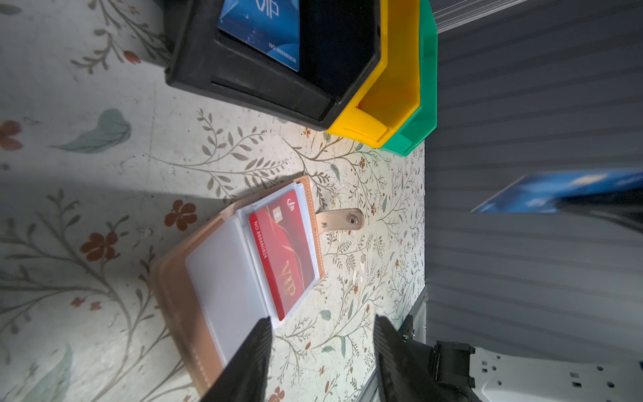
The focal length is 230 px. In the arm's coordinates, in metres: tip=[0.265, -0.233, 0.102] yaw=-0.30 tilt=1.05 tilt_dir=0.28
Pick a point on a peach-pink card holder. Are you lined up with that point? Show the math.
Peach-pink card holder: at (181, 314)
Spot straight below the gripper: (222, 292)
Error right in the picture ≈ -0.023 m
Error up in the picture ≈ -0.004 m
Picture right, in the arm's axes = (cos(yaw), sin(yaw)) = (cos(-0.30), sin(-0.30)) = (0.955, -0.296)
Picture up, in the arm's axes = (-sin(yaw), cos(yaw)) = (0.296, 0.955)
Move = error right · picture right + error up · picture up = -0.023 · (0.955, -0.296) + (-0.004) · (0.296, 0.955) = (-0.023, 0.003) m
New position = tip + move = (0.265, -0.233) + (-0.023, 0.003) = (0.242, -0.230) m
Distance to move = √((-0.023)² + 0.003²) = 0.023 m
Lined up (within 0.02 m)? 0.023 ≥ 0.02, so no
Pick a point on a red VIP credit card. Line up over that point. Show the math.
Red VIP credit card: at (285, 257)
Spot straight below the gripper: (222, 292)
Error right in the picture ≈ 0.054 m
Error up in the picture ≈ 0.011 m
Picture right, in the arm's axes = (cos(yaw), sin(yaw)) = (cos(-0.30), sin(-0.30)) = (0.955, -0.296)
Picture up, in the arm's axes = (-sin(yaw), cos(yaw)) = (0.296, 0.955)
Move = error right · picture right + error up · picture up = 0.054 · (0.955, -0.296) + 0.011 · (0.296, 0.955) = (0.055, -0.005) m
New position = tip + move = (0.265, -0.233) + (0.055, -0.005) = (0.320, -0.238) m
Distance to move = √(0.055² + (-0.005)²) = 0.055 m
Already lined up (within 0.02 m)? 0.055 ≥ 0.02, so no
